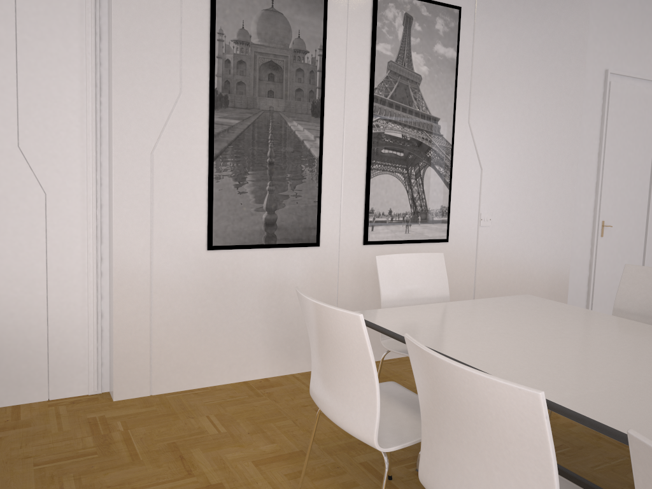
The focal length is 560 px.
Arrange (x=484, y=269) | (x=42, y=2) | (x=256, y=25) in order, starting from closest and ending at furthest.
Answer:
(x=42, y=2)
(x=256, y=25)
(x=484, y=269)

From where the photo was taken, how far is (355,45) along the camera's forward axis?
12.6 ft

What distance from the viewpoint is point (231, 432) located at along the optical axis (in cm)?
297

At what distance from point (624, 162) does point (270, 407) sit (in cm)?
436

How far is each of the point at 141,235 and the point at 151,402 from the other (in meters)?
0.98

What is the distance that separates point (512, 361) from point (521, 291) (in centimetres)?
305

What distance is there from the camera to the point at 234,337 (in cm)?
364

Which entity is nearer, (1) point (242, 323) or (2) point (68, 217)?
(2) point (68, 217)

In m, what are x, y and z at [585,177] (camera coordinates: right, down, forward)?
(2.47, -0.53, 5.37)

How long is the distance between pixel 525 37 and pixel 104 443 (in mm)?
4190

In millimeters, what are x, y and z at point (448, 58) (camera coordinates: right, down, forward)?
(916, -1303, 4217)

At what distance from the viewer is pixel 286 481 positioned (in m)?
2.51

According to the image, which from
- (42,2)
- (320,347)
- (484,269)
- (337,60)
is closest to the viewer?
(320,347)

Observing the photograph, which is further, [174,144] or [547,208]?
[547,208]

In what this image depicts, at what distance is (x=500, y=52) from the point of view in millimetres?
4483

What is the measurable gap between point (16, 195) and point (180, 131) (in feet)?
3.14

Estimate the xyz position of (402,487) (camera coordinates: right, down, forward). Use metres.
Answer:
(0.34, 1.13, 2.50)

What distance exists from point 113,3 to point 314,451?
8.56 feet

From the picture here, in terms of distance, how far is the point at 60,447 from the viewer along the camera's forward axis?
2744mm

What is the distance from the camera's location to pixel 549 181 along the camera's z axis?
4.91m

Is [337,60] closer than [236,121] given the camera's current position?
No

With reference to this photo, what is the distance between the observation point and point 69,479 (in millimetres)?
2471

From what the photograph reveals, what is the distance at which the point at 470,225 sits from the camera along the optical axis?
178 inches
